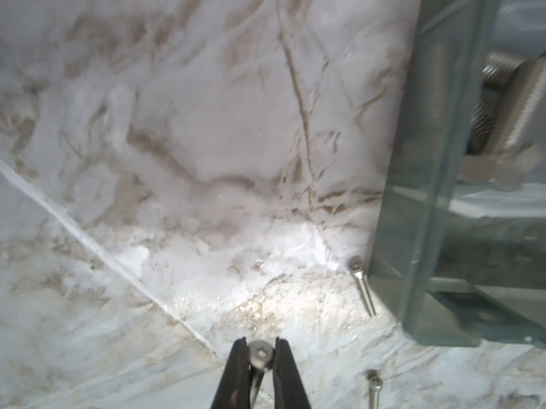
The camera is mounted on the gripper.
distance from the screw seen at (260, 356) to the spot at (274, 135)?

about 3.9 inches

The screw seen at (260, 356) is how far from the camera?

about 3.5 inches

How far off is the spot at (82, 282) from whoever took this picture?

about 5.4 inches

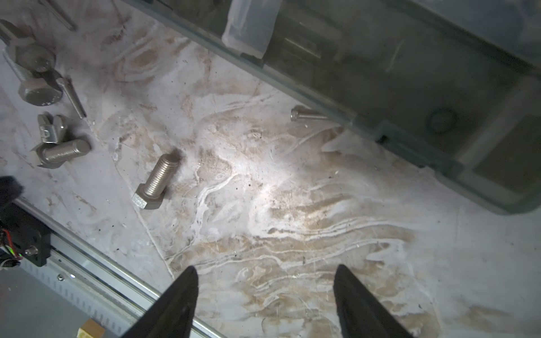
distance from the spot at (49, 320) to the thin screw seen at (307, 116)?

about 20.8 inches

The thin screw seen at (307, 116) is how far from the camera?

about 5.4 inches

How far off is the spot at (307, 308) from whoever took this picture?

about 7.4 inches

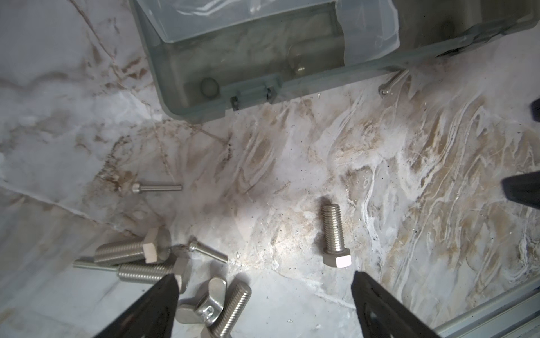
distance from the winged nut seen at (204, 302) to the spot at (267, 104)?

about 6.4 inches

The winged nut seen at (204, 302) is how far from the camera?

about 6.1 inches

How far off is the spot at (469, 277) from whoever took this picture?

about 8.6 inches

